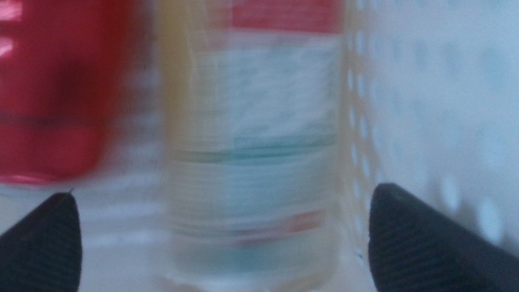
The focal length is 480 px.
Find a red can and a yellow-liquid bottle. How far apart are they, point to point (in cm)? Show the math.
Red can: at (44, 50), depth ≈ 18.4 cm
Yellow-liquid bottle: at (255, 94), depth ≈ 18.9 cm
Offset in the image plane ≈ 8.4 cm
Depth offset = 18.9 - 18.4 = 0.5 cm
Total distance = √(offset in the image plane² + depth offset²) = √(8.4² + 0.5²) = 8.4 cm
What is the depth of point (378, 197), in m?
0.113
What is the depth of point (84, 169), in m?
0.192
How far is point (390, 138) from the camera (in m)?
0.173
